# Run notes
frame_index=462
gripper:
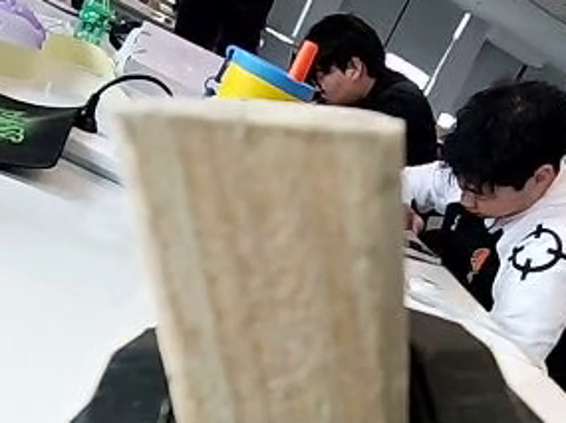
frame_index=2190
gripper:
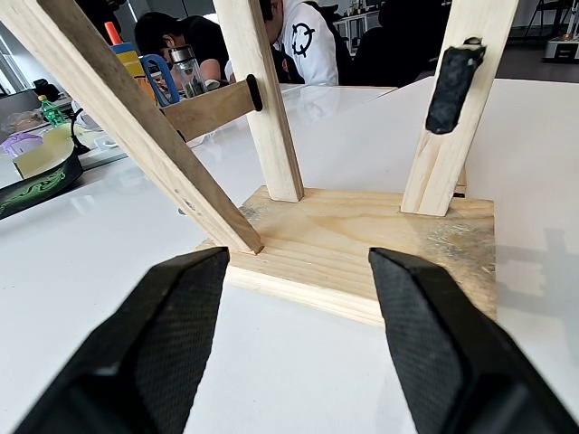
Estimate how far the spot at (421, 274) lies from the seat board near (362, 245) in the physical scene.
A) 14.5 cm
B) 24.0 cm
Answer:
A)
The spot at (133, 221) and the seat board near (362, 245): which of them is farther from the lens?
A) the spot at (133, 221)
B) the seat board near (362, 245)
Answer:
A)
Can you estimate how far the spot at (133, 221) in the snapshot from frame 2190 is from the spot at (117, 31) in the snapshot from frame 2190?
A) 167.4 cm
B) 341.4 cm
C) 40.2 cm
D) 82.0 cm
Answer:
C)
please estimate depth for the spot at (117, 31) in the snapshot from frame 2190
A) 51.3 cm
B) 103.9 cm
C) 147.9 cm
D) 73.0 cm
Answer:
A)
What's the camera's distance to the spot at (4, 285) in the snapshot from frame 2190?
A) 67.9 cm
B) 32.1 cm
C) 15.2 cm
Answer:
B)
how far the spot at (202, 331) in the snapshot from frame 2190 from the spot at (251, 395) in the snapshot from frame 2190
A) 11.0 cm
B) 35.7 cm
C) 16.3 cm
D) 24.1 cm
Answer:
A)
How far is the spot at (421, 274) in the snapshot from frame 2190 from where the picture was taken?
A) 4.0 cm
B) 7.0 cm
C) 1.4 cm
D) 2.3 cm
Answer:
B)
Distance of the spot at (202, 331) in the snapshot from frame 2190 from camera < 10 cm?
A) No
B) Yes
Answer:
B)
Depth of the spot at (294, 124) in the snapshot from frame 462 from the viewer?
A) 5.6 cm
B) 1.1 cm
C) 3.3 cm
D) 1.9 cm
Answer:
A)
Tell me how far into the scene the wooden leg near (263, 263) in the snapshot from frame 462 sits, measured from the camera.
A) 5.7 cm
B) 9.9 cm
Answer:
A)
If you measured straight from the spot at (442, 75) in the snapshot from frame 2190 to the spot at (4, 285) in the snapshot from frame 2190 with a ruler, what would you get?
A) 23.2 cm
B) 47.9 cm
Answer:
B)
